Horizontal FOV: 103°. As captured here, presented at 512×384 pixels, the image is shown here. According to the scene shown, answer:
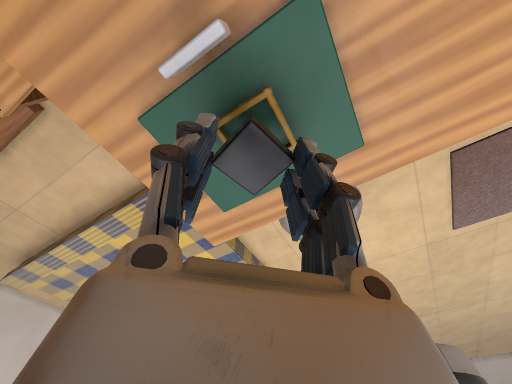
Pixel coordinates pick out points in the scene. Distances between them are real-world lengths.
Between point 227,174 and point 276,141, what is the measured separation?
4.4 centimetres

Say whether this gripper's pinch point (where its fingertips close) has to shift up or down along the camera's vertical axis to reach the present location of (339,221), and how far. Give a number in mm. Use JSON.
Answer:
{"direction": "down", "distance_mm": 30}

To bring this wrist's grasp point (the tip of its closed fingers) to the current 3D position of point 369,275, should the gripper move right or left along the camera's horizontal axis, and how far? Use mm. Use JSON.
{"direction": "right", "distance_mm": 37}

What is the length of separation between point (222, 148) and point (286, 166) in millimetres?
49

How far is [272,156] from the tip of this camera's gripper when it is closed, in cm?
1.6

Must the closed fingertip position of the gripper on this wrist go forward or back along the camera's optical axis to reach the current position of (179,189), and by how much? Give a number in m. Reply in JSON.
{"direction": "back", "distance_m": 0.072}

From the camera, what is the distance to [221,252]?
4.589 ft

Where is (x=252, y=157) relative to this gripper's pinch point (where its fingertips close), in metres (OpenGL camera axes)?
(0.000, 0.007, 0.000)

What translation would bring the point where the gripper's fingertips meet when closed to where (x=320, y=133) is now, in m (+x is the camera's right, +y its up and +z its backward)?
(0.066, 0.040, -0.056)

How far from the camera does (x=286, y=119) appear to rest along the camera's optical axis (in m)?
0.20

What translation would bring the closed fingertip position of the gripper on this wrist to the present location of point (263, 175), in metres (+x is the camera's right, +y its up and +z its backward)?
(0.008, -0.005, -0.010)

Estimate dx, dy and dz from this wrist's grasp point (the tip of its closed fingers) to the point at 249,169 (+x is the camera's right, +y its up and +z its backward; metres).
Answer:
(-0.002, -0.001, -0.006)

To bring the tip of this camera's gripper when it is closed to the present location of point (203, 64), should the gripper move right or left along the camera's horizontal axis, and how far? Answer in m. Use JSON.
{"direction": "left", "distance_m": 0.042}

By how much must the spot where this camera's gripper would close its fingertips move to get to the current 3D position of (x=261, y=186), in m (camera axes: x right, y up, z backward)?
(0.007, -0.014, -0.016)

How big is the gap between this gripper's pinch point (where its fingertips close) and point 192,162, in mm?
58

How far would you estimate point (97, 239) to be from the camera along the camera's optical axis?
48.22 inches

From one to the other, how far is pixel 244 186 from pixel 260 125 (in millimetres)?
49

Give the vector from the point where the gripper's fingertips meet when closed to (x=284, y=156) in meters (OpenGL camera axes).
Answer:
(0.023, 0.008, 0.000)

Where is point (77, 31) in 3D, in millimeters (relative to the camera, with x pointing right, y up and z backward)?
(-140, 126, -161)

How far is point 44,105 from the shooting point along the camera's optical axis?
948 mm
